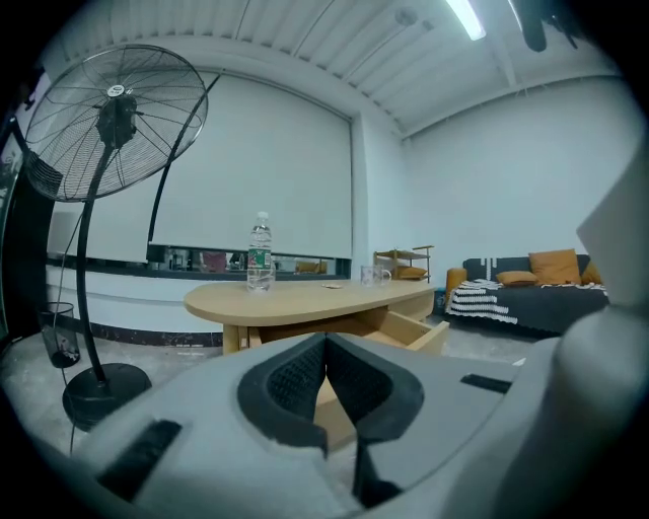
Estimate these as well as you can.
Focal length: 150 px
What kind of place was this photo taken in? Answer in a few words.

An indoor living area

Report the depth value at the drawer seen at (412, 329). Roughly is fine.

32 cm.

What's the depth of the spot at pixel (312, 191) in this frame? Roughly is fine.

139 cm.

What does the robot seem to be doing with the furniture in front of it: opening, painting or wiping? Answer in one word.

Opening

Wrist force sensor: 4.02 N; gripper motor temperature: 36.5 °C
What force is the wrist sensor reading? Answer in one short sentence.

The wrist force sensor reads 4.02 N.

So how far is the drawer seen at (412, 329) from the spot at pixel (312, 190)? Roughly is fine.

140 cm.

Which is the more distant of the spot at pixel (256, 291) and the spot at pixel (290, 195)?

The spot at pixel (290, 195).

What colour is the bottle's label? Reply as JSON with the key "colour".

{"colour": "green"}

